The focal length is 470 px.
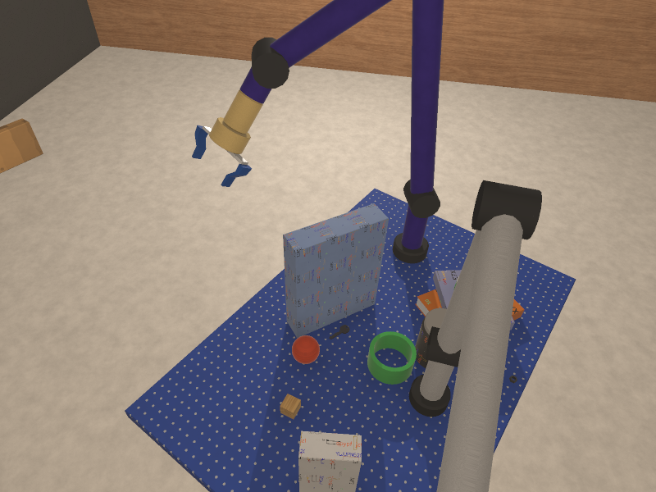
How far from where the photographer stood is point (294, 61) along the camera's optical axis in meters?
0.849

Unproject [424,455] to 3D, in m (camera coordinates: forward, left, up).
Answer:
(0.834, -0.172, -0.373)

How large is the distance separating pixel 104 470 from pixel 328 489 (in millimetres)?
1204

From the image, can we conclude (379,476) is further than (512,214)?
Yes

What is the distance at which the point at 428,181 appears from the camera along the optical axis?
1018 millimetres

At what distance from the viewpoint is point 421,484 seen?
0.799 m

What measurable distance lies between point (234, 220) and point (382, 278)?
1539 millimetres

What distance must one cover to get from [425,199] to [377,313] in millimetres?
276

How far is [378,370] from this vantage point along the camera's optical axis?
0.916m

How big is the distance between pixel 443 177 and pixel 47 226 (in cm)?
222.9

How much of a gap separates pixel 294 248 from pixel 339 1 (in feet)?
1.382

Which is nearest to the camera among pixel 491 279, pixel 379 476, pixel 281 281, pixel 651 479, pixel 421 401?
pixel 491 279

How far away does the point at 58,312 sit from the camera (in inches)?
80.58

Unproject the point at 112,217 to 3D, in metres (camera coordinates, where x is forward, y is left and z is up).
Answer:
(2.500, 1.148, 0.151)

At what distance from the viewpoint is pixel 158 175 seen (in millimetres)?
2780

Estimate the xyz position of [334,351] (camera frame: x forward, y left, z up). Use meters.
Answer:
(0.983, -0.013, -0.221)

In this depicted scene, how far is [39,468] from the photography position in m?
1.580

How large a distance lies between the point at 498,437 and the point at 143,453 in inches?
50.26

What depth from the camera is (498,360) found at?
449 mm

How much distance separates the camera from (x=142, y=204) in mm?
2586

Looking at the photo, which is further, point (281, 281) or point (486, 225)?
point (281, 281)

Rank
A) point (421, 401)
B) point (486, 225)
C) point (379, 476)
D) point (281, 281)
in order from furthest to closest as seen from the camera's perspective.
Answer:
1. point (281, 281)
2. point (421, 401)
3. point (379, 476)
4. point (486, 225)

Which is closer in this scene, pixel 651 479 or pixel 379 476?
pixel 379 476
